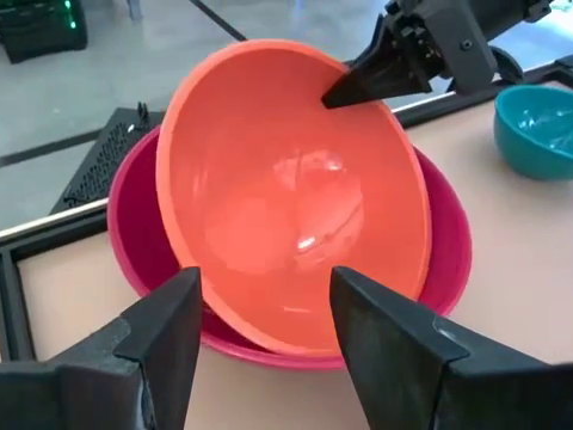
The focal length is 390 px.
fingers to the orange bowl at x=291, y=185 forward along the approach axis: 21.5 cm
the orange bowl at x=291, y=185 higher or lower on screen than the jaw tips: higher
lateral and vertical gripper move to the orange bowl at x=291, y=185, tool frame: right by 4.0 cm and down by 2.9 cm
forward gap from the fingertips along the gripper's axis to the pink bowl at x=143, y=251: 15.3 cm
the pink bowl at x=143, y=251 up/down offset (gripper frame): down by 6.0 cm
